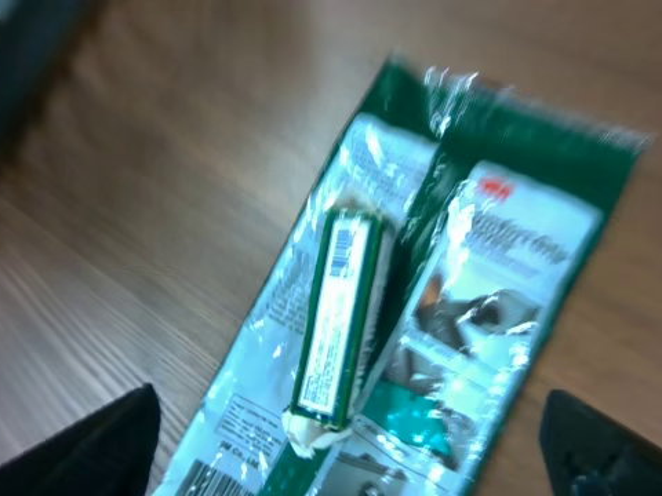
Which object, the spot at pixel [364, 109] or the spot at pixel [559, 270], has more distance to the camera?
The spot at pixel [364, 109].

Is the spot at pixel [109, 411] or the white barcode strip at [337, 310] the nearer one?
The spot at pixel [109, 411].

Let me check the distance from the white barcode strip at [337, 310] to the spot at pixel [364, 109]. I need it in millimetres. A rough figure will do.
118 millimetres.

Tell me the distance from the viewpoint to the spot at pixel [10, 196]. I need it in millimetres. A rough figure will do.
327 millimetres.

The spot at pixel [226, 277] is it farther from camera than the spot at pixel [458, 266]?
Yep.

